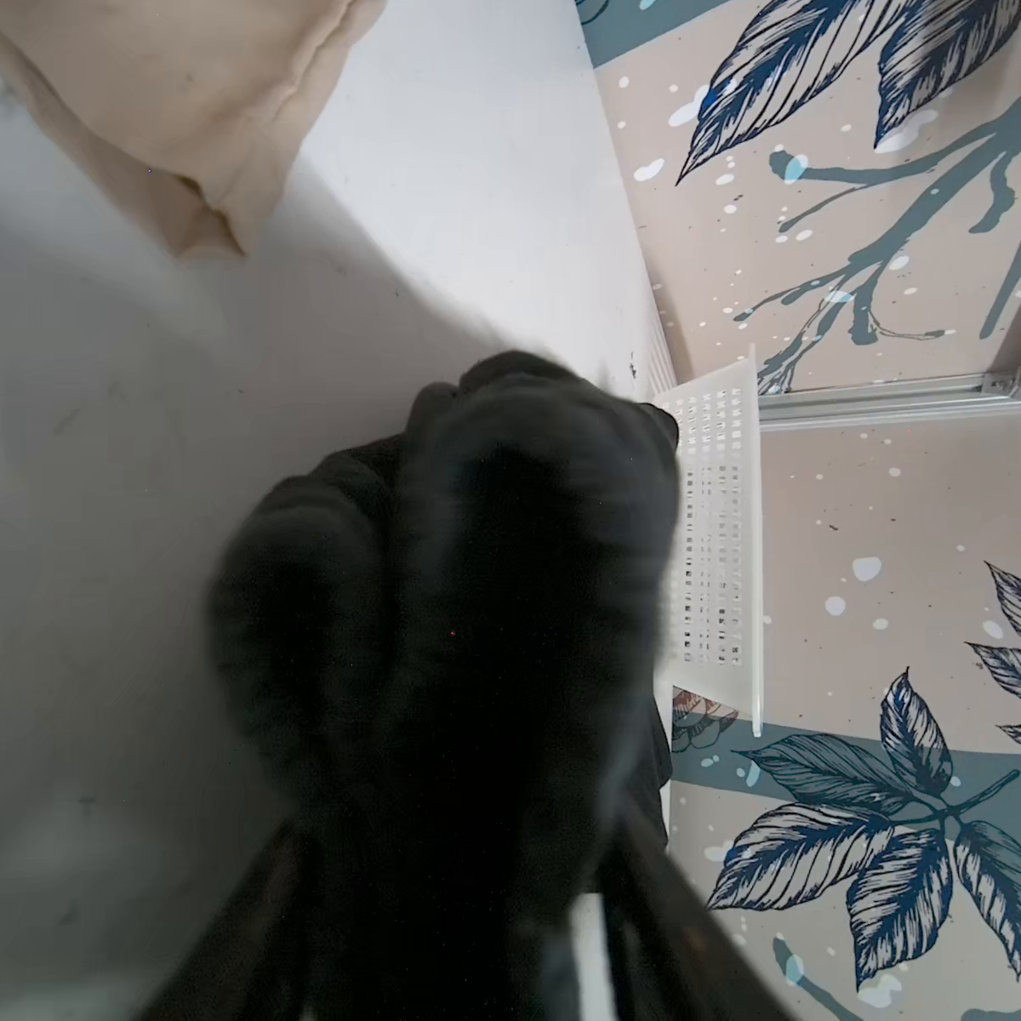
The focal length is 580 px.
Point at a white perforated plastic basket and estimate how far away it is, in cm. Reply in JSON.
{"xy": [714, 576], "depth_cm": 53.5}
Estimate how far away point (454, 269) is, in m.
0.238
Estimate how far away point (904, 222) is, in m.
0.570
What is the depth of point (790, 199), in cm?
56.5
